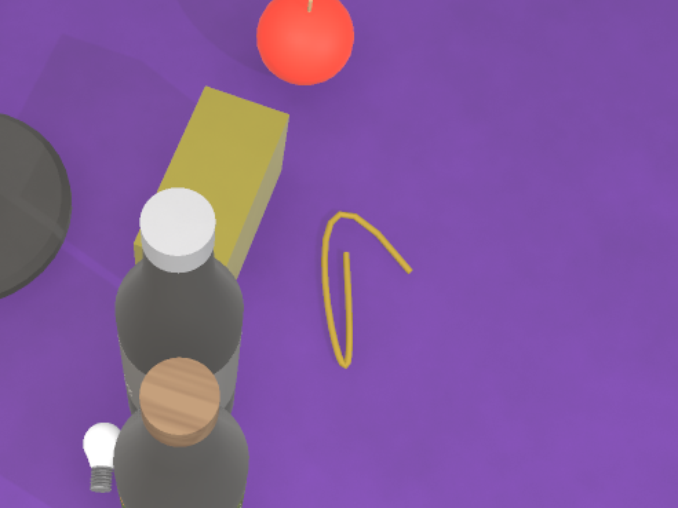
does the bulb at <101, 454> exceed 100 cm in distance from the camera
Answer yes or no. No
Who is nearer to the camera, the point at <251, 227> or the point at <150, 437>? The point at <150, 437>
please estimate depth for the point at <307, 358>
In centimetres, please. 71.1 cm
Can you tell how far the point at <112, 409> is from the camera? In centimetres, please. 68.5 cm
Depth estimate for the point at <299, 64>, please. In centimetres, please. 74.5 cm
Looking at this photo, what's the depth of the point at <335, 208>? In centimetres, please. 75.2 cm
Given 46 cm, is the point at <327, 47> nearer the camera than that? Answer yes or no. No
